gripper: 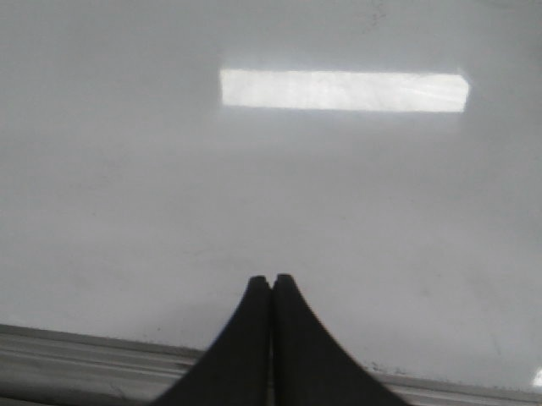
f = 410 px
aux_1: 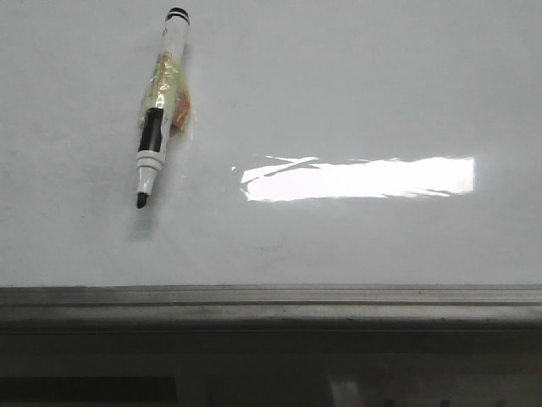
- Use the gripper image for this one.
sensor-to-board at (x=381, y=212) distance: 0.163 metres
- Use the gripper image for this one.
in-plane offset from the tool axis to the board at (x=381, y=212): 0.042 metres to the right / 0.007 metres up
